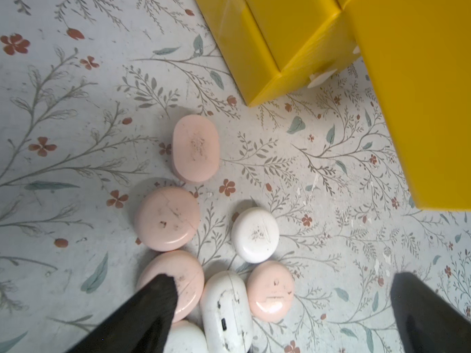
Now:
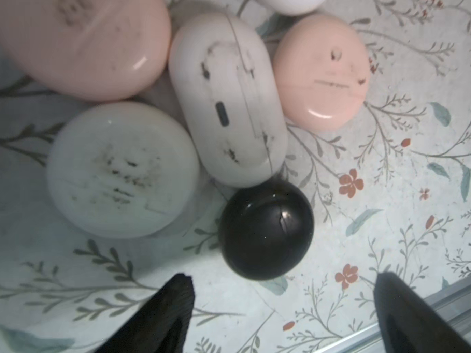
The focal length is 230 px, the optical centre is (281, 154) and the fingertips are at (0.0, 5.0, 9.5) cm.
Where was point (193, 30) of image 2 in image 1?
[215, 285]
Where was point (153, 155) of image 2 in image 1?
[189, 351]
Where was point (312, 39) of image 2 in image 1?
[264, 276]
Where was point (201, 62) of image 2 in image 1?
[217, 301]
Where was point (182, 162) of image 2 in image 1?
out of view
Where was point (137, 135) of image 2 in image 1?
[184, 341]
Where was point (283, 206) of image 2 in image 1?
out of view
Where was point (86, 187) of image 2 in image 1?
out of view
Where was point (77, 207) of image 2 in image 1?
out of view
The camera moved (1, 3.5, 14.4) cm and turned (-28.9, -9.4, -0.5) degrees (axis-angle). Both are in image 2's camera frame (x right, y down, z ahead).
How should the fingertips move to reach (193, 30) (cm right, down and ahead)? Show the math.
Match in image 1: (215, 285)
Lens distortion: small, but non-square pixels can throw off triangulation
Depth by eye ~ 7.9 cm
Right of the camera ~ -3.0 cm
Down from the camera ~ -4.0 cm
Offset = (right, down, depth) - fingertips = (-3.0, -4.0, 7.9) - (0.0, 5.0, 9.5) = (-3.0, -9.0, -1.6) cm
Between the fingers? no
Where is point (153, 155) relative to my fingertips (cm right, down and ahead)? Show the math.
Match in image 1: (189, 351)
Lens distortion: small
Corrected for the turn = (189, 351) rotated by (28.9, 9.4, 0.5) degrees = (245, 197)
Shift in x = 245 - 153 = 92 px
Pixels from centre = 245 - 281 = -36 px
Depth = (focal length * move right - pixels from centre * move ahead) / shift = (230 * 1 - (-36) * 14.4) / 92 = (230 - (-518.4)) / 92 = 748.4 / 92 = 8.1 cm
Right of the camera = (x - centre x) * depth / focal length = (153 - 281) * 8.1 / 230 = -4.5 cm
Down from the camera = (y - centre y) * depth / focal length = (155 - 154) * 8.1 / 230 = 0.0 cm
Offset = (right, down, depth) - fingertips = (-4.5, 0.0, 8.1) - (0.0, 5.0, 9.5) = (-4.5, -5.0, -1.4) cm
Between the fingers? no
